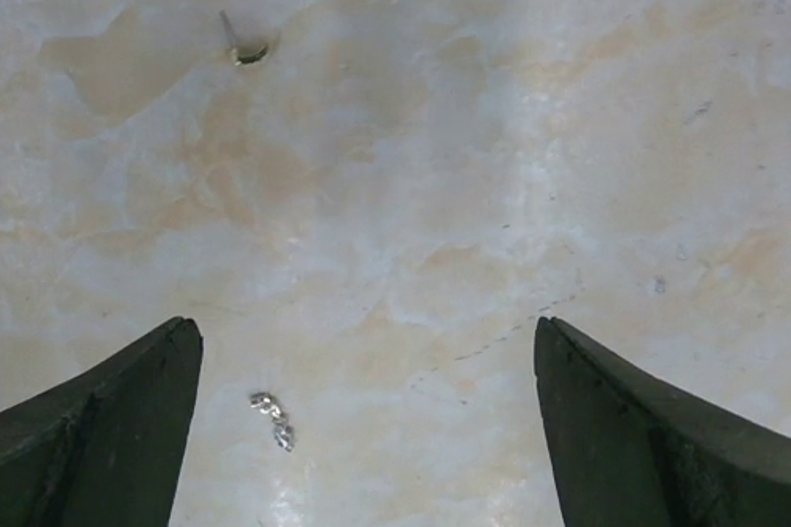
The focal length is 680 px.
1. In this wrist-cam shot, is the gold stud @ (245, 48) right of the fingers?
no
2. Please estimate how far the gold stud @ (245, 48) lies ahead of the gripper tips along its pointing axis. Roughly is fine. Spell it out.
four inches
